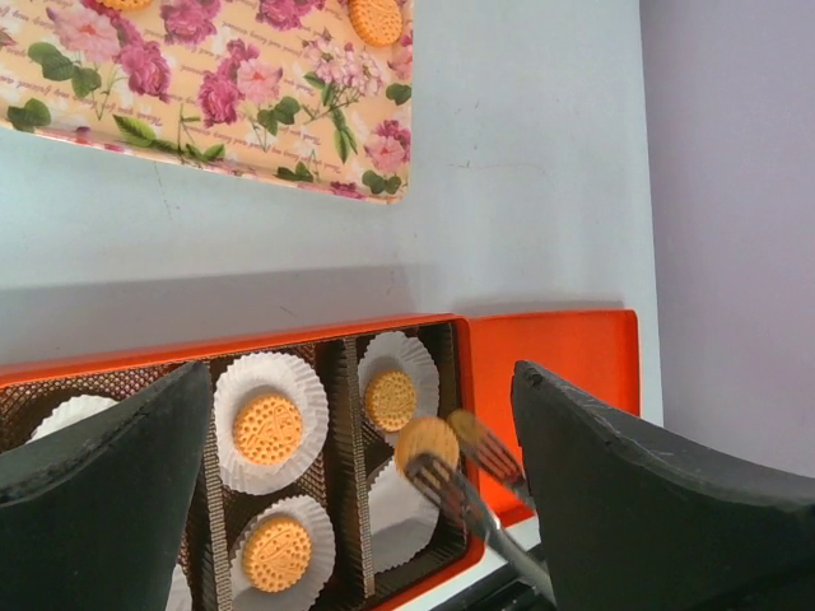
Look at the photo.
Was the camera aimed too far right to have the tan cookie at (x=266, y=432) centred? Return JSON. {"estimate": "yes"}
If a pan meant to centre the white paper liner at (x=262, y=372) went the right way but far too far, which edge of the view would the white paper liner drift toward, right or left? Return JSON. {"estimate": "right"}
